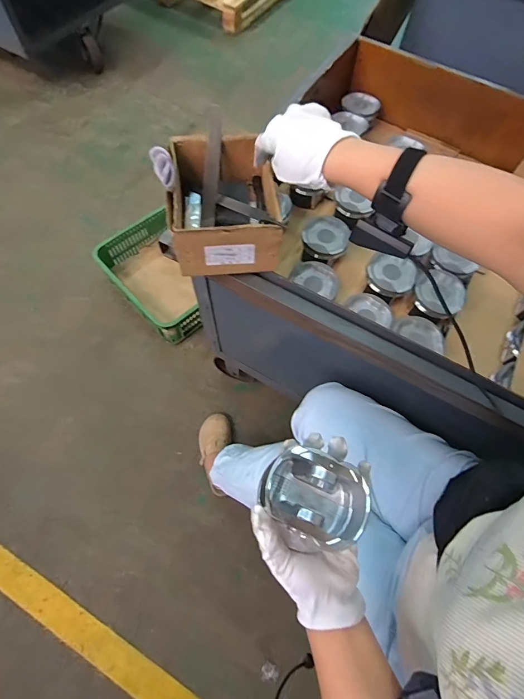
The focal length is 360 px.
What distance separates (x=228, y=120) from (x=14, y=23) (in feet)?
2.931

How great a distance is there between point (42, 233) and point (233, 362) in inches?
38.80

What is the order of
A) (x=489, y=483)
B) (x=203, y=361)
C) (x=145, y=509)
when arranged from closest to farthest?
(x=489, y=483) < (x=145, y=509) < (x=203, y=361)

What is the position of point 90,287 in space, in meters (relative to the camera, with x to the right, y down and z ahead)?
(-0.639, -0.230, 1.354)

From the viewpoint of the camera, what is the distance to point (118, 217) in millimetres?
1576

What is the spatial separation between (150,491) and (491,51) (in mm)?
1813

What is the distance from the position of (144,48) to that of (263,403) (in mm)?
1884

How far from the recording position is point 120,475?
1.000 m

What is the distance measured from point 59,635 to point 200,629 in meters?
0.325

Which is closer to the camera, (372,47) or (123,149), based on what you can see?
(372,47)

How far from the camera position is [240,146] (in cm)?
55.8

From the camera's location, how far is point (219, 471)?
2.804 ft

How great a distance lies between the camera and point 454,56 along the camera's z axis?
1.325 meters

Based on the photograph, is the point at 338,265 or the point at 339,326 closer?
the point at 339,326

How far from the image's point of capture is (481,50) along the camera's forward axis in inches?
49.88

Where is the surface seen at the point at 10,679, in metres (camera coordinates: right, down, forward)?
(-0.526, 0.691, 0.761)

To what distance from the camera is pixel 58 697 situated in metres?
0.779

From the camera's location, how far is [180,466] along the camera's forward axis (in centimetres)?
102.4

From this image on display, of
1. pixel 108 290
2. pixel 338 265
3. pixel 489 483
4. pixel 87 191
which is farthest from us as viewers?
pixel 87 191

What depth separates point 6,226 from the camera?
1403mm

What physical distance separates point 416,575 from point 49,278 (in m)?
1.402

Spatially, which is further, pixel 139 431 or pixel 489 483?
pixel 139 431

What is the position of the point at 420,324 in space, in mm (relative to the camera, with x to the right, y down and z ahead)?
(273, -43, 628)
